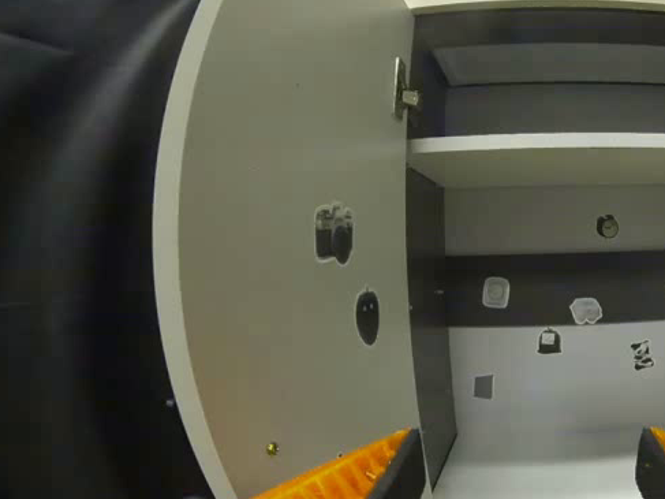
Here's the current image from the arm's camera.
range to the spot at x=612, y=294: 53.5 centimeters
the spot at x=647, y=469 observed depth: 9.8 centimeters
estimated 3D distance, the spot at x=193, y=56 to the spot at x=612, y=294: 61.9 centimeters
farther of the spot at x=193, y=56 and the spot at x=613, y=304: the spot at x=613, y=304
